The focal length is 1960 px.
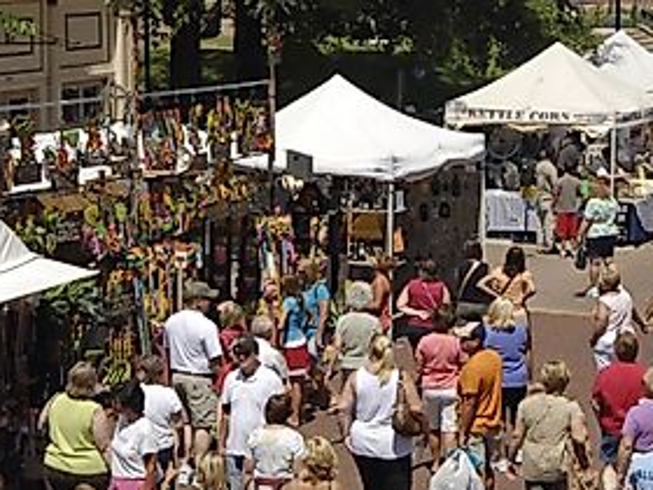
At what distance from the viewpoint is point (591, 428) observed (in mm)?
18371

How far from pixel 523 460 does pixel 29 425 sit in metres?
4.39

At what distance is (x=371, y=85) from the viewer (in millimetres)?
35158

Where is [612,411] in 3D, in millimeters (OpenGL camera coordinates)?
(2097, -1226, -14368)

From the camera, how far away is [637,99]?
2862 centimetres

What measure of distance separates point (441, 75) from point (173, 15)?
5.58 metres

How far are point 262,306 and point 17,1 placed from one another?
9.50 metres

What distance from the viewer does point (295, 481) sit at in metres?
11.6

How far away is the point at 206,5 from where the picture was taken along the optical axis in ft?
116

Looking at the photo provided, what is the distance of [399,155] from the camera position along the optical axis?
22437mm

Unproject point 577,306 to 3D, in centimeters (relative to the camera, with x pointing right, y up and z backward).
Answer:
(318, -79, -2481)

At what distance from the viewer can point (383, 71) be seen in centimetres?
3534

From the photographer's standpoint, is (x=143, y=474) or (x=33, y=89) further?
(x=33, y=89)

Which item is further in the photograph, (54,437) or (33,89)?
(33,89)

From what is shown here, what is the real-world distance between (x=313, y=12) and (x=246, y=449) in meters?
20.2

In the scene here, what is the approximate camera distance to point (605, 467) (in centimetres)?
1494

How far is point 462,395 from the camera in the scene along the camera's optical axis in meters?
15.2

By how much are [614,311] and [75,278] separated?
4916 mm

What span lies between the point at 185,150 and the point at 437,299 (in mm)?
3352

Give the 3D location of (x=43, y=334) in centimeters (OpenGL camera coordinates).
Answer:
(-236, -74, -1674)
